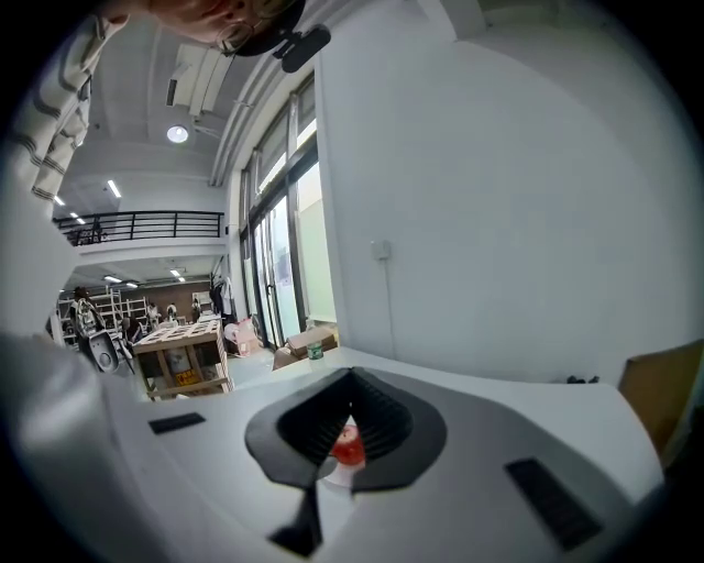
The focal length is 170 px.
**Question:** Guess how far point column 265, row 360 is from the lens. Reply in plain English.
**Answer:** In this image, the depth of point column 265, row 360 is roughly 2.485 m.

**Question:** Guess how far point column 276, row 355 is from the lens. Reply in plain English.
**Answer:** In this image, the depth of point column 276, row 355 is roughly 1.048 m.

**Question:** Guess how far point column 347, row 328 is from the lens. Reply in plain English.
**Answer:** In this image, the depth of point column 347, row 328 is roughly 0.975 m.

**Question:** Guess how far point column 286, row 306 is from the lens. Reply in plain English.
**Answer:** In this image, the depth of point column 286, row 306 is roughly 2.202 m.

